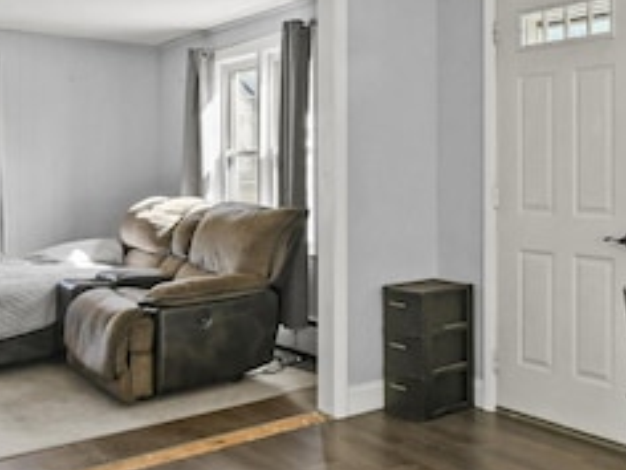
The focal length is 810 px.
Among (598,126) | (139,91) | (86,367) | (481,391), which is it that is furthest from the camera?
(139,91)

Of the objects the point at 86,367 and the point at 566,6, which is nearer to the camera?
the point at 566,6

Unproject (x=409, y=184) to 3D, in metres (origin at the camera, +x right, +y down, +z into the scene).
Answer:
(0.55, -0.28, 4.47)

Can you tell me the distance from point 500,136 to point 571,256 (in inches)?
30.0

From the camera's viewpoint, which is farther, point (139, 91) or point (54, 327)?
point (139, 91)

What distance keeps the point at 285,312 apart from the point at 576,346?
2151 mm

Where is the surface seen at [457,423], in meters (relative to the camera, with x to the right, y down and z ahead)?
(0.74, 0.93, 4.07)

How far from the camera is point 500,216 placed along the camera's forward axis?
4114 mm

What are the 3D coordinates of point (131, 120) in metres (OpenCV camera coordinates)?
(-1.56, -1.06, 7.89)

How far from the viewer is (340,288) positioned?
168 inches

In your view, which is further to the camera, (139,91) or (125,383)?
(139,91)

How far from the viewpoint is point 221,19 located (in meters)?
6.48

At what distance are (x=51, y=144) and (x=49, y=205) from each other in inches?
20.3

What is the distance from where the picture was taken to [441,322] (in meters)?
4.18

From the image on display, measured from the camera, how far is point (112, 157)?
783cm

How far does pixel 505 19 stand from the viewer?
13.1 ft

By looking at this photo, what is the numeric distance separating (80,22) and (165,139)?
149cm

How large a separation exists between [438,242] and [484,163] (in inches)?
24.2

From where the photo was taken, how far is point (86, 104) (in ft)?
25.1

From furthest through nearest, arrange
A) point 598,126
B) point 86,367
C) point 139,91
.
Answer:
point 139,91, point 86,367, point 598,126

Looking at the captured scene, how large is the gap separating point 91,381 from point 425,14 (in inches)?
114

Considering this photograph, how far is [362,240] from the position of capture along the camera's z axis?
4.34 m

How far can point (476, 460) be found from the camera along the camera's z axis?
140 inches
